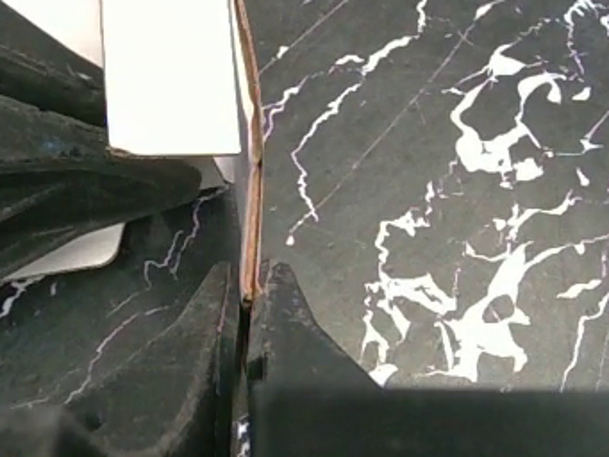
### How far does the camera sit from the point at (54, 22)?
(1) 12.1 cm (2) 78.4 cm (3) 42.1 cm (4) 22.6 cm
4

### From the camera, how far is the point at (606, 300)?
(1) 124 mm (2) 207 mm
2

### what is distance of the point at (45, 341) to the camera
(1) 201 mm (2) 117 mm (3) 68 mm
1

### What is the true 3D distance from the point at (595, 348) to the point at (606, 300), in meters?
0.013 m

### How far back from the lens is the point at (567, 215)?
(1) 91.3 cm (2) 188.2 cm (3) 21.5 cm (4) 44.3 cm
3

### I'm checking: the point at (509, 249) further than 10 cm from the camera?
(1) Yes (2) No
1

